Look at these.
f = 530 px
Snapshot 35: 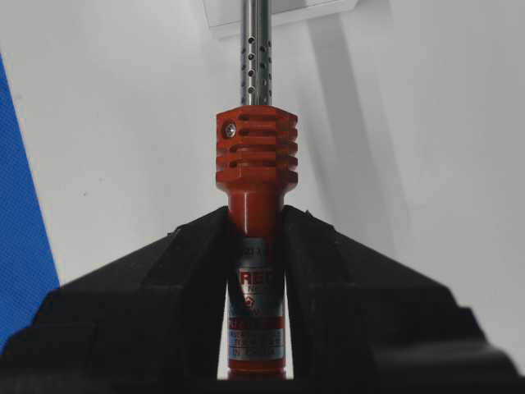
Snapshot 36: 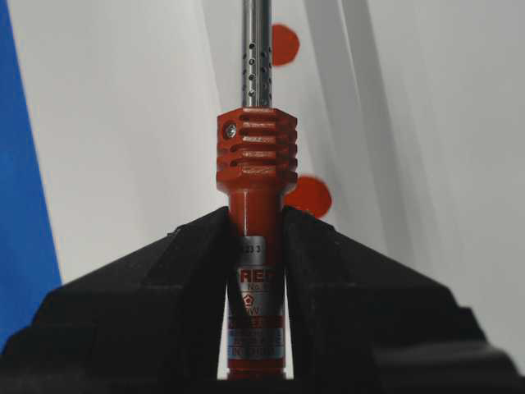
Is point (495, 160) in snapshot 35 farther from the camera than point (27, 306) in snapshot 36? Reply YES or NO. NO
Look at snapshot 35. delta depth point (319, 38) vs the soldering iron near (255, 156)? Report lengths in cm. Around 5.5 centimetres
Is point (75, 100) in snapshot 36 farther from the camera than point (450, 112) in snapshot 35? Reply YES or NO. YES
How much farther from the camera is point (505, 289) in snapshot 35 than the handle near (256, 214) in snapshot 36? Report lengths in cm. 6.0 centimetres
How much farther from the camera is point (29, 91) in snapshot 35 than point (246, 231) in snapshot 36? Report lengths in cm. 6.5 centimetres
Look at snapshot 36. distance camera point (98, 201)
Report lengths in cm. Around 23.4 centimetres
